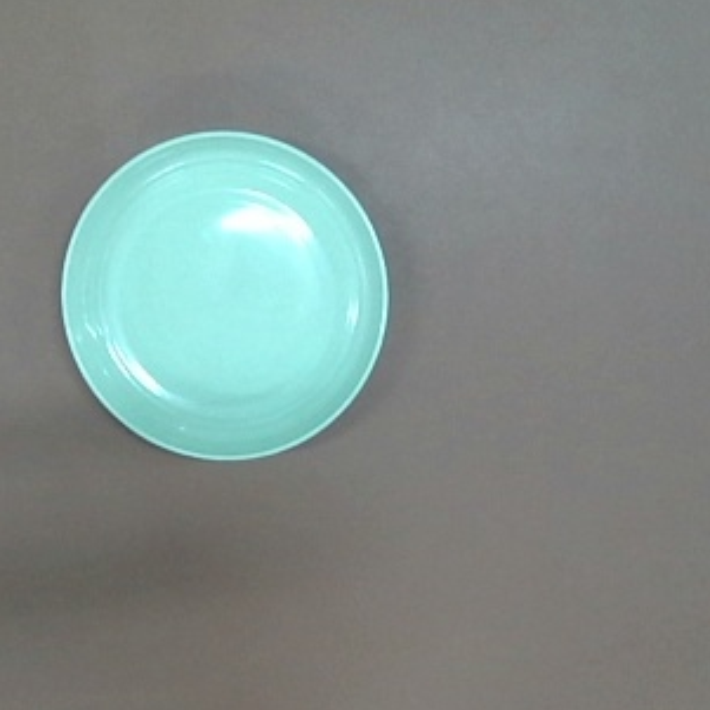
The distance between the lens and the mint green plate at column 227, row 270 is 57 centimeters.
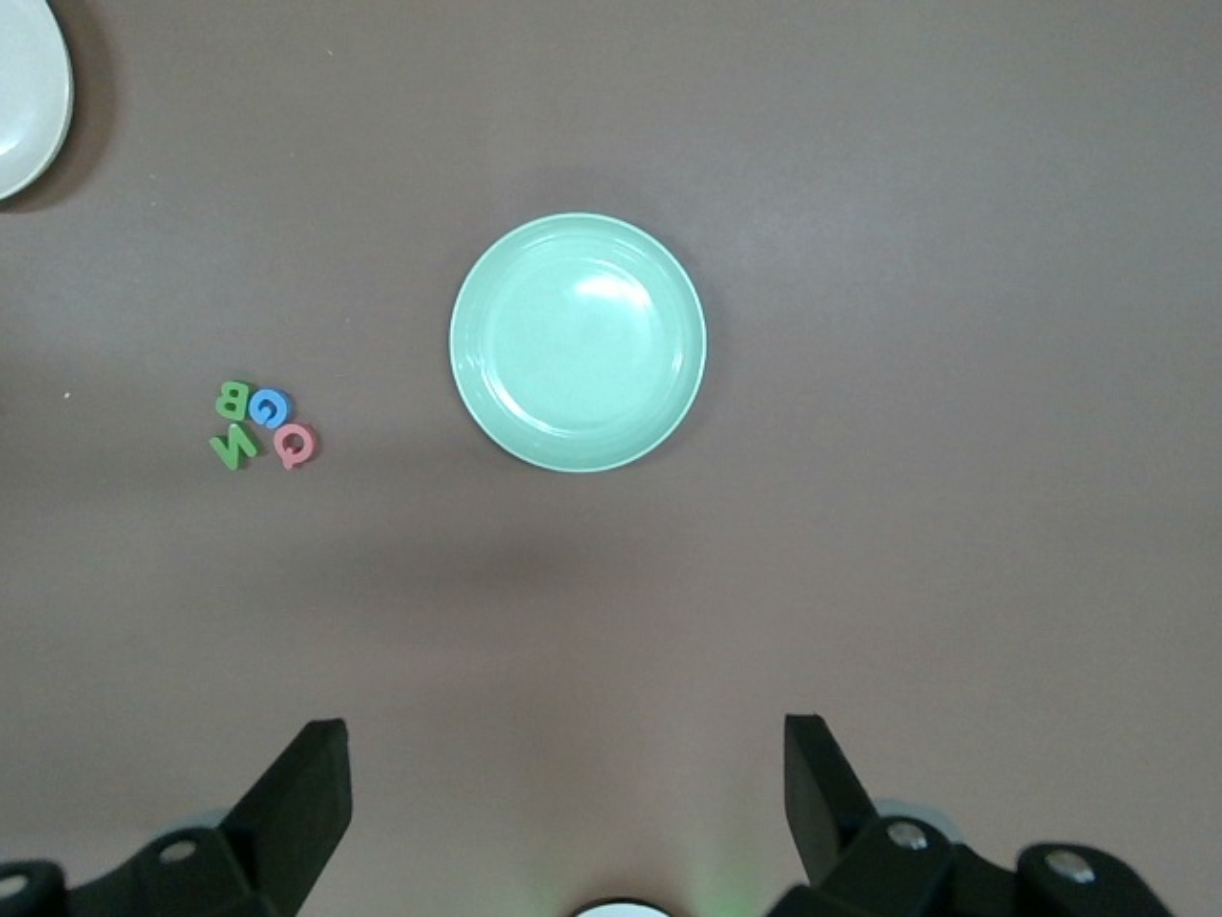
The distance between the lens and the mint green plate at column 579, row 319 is 59 centimeters.
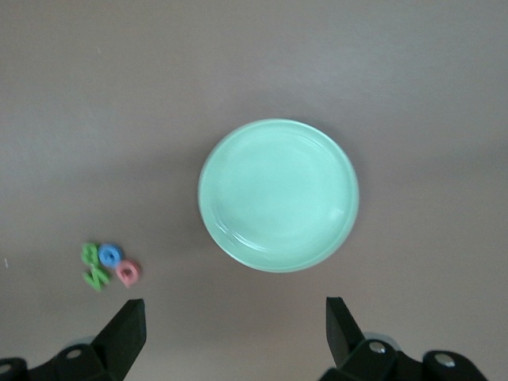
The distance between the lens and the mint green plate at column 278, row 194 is 41 centimeters.
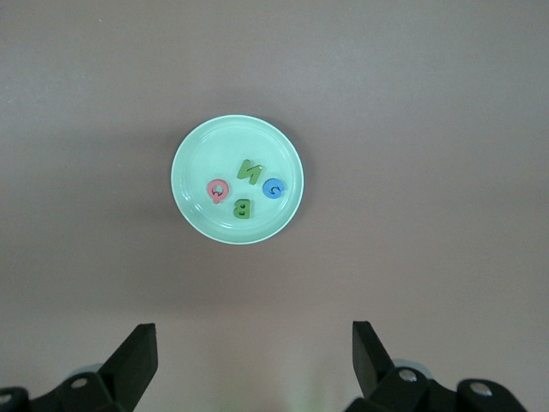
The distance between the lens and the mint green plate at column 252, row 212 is 53 centimeters.
